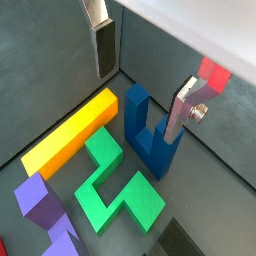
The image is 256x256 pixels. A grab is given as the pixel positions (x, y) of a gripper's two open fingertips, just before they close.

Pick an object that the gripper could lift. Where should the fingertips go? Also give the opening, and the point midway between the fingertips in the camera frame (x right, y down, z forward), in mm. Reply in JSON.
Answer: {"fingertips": [[81, 223], [105, 196]], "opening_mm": 50, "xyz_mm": [-52, 102, 264]}

